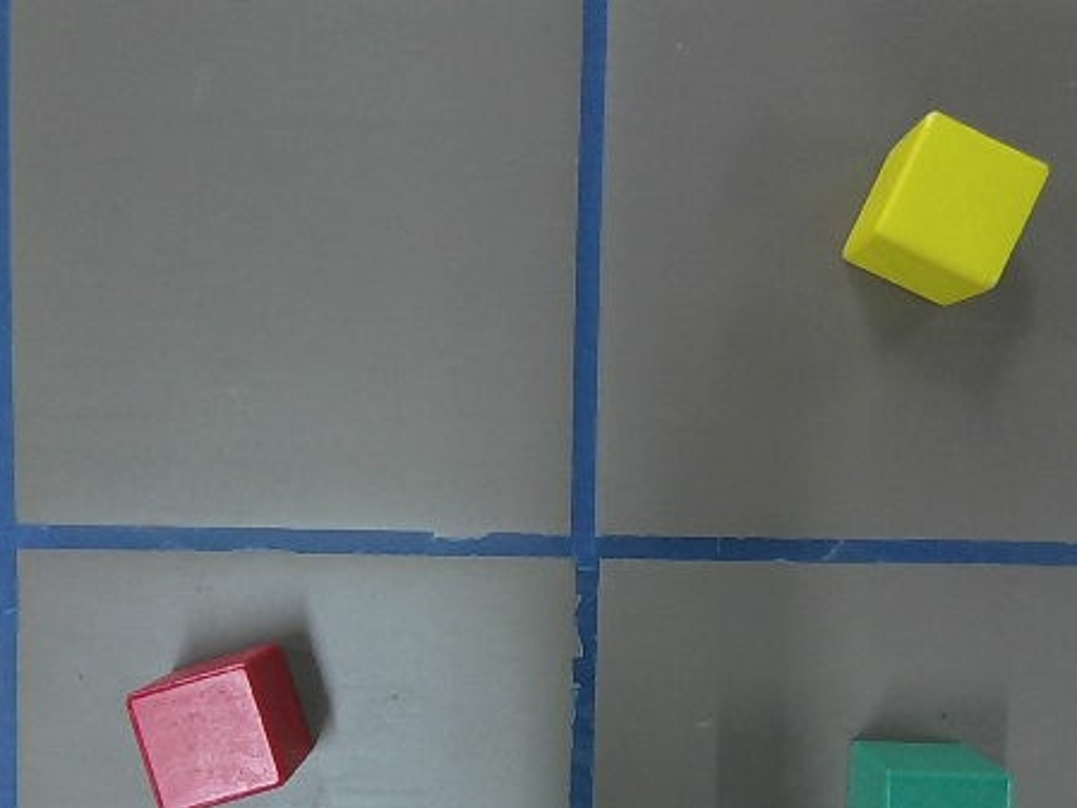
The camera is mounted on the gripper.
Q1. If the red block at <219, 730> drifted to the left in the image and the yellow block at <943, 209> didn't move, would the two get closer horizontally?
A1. no

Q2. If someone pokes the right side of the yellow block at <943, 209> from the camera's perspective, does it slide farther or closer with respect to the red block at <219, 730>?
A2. closer

